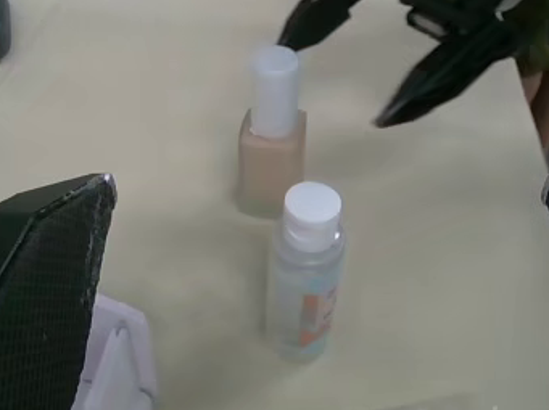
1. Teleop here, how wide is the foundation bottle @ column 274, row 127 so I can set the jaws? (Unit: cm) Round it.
Something like 4 cm.
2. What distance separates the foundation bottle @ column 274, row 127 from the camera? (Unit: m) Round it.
Looks like 0.34 m.
